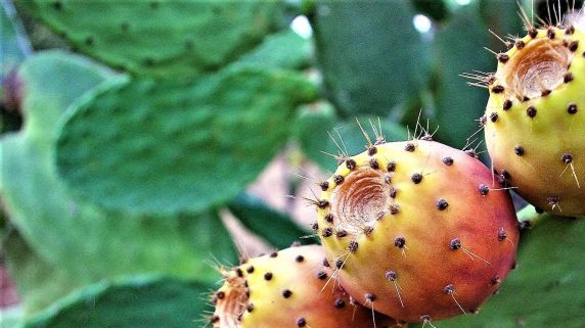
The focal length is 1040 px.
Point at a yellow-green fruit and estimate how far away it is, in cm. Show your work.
Position in the image: (417, 229)
Endpoints: (319, 200), (513, 260)
Apparent size = √((513 - 319)² + (260 - 200)²) = 203 px
Real size ≈ 6.6 cm
Distance from the camera = focal length × real size / apparent size = 1040 × 6.6 / 203 = 33.8 cm
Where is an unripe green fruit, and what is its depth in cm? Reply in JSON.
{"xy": [572, 121], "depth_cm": 33.5}
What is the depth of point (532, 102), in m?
0.334
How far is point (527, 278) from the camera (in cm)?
41.7
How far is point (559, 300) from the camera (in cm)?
44.1
